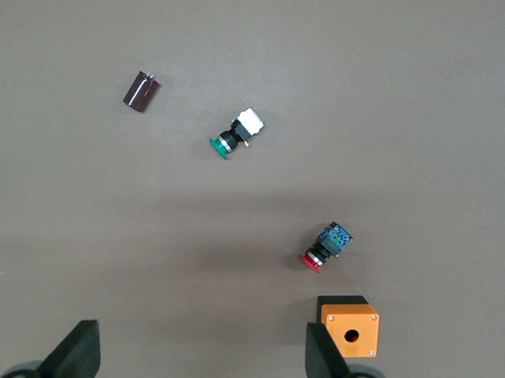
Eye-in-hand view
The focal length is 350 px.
Suppose a bug flipped the camera feed horizontally. Would the dark cylinder near x=140, y=91 then show up to the left or right of the red-capped button near x=325, y=246?
Answer: Right
Seen from the camera, does reaching the dark cylinder near x=140, y=91 from its left put the hand between the green-capped button near x=236, y=134 and the dark cylinder near x=140, y=91?
Answer: No
If the orange box near x=350, y=326 were pushed a little toward the left edge of the frame, would it get farther from the centre?
Answer: No
Sorting by position in the frame with the lowest in the image listed first, which of the red-capped button near x=325, y=246 or the green-capped button near x=236, y=134 comes first?
Answer: The red-capped button
If the green-capped button near x=236, y=134 drifted to the left in the image and the red-capped button near x=325, y=246 didn't move, would the two get closer horizontally?
Answer: No
